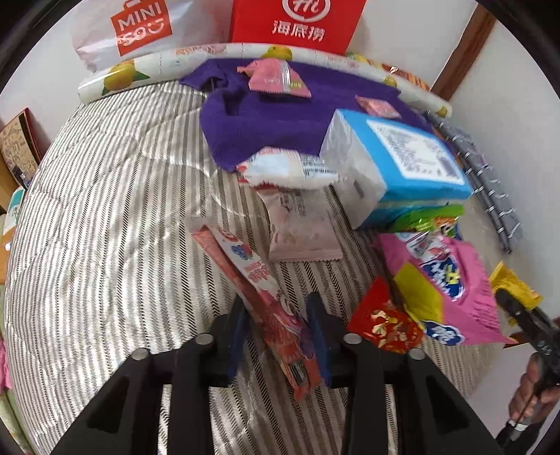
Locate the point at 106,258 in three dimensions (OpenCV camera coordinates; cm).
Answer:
(-12.3, 2.0, 11.7)

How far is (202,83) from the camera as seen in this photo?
0.22 m

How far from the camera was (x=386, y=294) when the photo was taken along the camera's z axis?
125mm

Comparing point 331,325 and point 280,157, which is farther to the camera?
point 280,157

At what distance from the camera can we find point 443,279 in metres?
0.09

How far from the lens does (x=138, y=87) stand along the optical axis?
24.1cm

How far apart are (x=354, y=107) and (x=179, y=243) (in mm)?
313

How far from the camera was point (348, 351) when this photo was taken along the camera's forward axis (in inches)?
2.69

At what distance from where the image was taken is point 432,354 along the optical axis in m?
0.12

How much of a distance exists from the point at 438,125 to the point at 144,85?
55.3 cm

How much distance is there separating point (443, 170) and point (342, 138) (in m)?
0.10

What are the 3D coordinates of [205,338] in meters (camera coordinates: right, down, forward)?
(-0.029, 0.043, 0.073)

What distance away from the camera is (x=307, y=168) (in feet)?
0.44

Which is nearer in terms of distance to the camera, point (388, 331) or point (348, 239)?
point (388, 331)

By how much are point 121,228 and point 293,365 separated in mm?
149

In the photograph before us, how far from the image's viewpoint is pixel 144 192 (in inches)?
5.93

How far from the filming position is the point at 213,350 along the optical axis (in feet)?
0.23

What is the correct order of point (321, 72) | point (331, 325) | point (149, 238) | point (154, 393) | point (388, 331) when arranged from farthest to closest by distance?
1. point (321, 72)
2. point (149, 238)
3. point (388, 331)
4. point (331, 325)
5. point (154, 393)

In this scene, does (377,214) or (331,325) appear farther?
(377,214)

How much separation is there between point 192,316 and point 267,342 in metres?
0.05

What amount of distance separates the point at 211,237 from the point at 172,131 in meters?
0.15

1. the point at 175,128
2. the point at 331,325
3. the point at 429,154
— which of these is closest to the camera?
the point at 331,325

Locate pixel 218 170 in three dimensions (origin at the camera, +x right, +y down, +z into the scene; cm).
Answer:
(-5.2, -4.8, 17.4)
